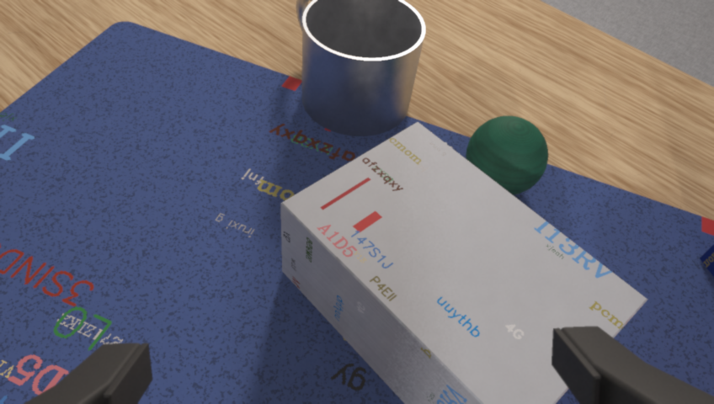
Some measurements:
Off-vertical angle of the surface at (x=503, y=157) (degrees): 39°
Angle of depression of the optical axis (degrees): 50°
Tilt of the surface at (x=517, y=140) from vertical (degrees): 66°
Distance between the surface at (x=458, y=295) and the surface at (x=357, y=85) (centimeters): 18.7 cm
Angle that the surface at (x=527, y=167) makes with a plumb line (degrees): 28°
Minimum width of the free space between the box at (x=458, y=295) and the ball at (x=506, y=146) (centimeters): 3.6 cm
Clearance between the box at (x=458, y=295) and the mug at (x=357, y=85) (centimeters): 6.0 cm
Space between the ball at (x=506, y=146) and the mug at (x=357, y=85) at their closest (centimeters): 6.2 cm
